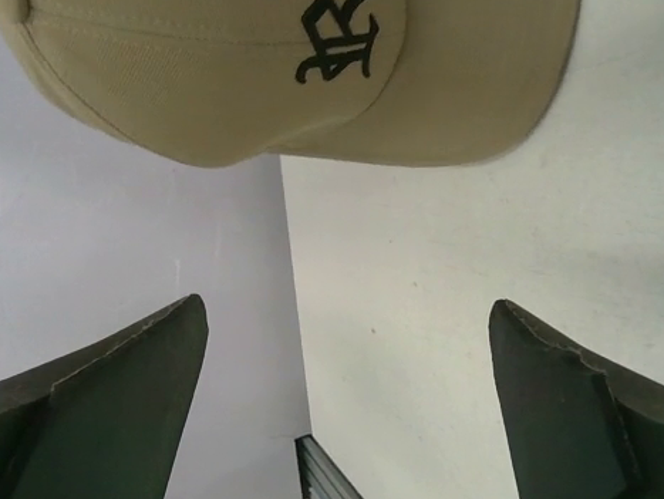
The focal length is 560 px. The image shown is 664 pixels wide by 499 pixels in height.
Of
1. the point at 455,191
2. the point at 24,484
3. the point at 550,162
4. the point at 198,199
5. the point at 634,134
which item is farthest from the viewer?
the point at 198,199

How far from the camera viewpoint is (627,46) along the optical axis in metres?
0.216

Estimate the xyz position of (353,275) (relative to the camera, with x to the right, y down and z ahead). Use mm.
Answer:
(21, 25, 542)

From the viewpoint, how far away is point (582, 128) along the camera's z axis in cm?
24.5

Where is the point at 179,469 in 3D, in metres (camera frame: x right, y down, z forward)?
(-0.210, 0.306, 0.782)

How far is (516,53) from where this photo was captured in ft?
0.794

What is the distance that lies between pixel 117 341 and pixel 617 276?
0.691ft

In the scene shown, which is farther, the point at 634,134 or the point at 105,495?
the point at 634,134

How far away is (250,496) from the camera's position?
82.5 cm

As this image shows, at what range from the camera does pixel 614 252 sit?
23.8cm

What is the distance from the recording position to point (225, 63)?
0.203 metres

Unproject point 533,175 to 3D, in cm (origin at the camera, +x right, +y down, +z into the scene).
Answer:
(10.4, -3.8, 28.0)

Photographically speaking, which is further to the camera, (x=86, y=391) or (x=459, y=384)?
(x=459, y=384)

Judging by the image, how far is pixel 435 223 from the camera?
0.380m

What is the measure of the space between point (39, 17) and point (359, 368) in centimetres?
43.7

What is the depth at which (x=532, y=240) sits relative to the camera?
11.36 inches

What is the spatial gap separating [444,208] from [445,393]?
137 millimetres

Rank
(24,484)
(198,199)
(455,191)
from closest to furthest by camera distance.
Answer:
(24,484) → (455,191) → (198,199)

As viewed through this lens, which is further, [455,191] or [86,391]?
[455,191]

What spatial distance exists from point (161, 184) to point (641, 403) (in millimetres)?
712

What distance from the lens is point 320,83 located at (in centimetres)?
22.0

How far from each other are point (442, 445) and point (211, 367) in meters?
0.443

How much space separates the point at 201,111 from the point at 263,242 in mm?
575
